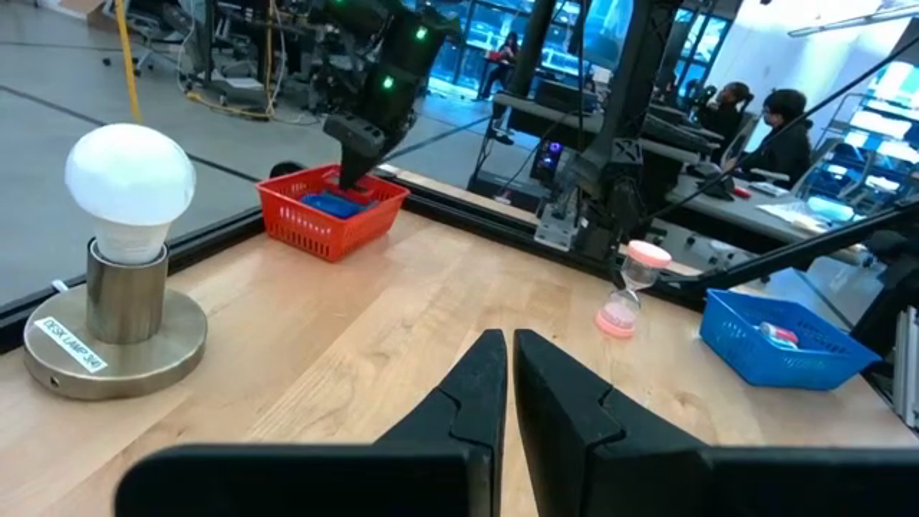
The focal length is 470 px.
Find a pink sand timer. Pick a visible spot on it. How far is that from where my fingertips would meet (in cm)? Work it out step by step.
Where the fingertips would meet: pixel (506, 344), depth ≈ 11.0 cm
Pink sand timer: pixel (646, 259), depth ≈ 46.9 cm
Ahead = object depth - fingertip depth = 46.9 - 11.0 = 35.9 cm
Right of the fingertips ≈ 17.5 cm
Down from the fingertips ≈ -2.4 cm
Straight-line distance = √(ahead² + right² + down²) = √(35.9² + 17.5² + (-2.4)²) = 40.0 cm
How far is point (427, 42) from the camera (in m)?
0.462
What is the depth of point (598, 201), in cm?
61.2
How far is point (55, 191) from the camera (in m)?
2.103
